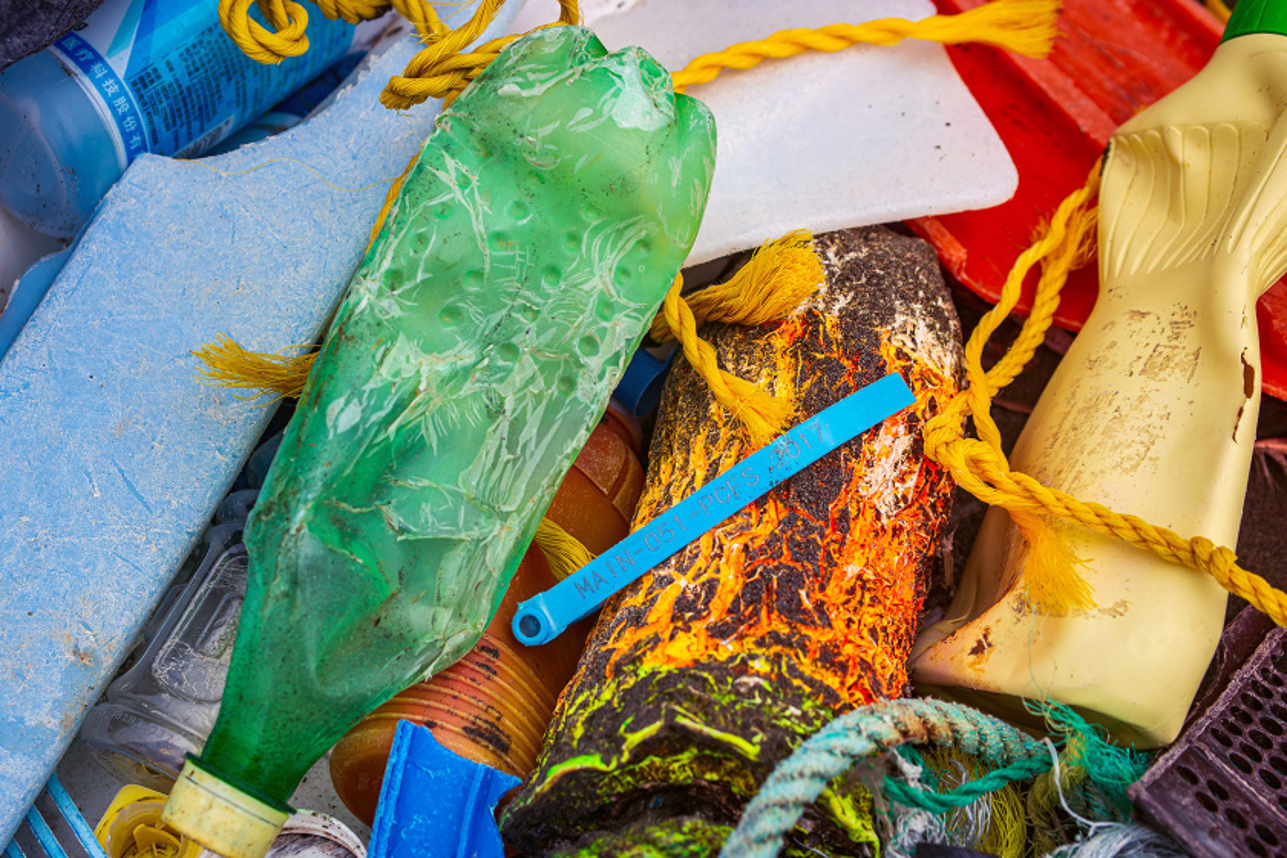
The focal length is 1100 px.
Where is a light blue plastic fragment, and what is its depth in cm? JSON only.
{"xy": [708, 509], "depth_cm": 28.8}
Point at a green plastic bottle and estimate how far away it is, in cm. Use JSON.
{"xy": [446, 402], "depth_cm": 26.2}
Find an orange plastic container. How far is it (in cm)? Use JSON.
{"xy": [500, 664], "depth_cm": 30.2}
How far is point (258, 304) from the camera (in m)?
0.324
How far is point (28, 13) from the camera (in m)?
0.296
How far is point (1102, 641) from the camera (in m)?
0.276
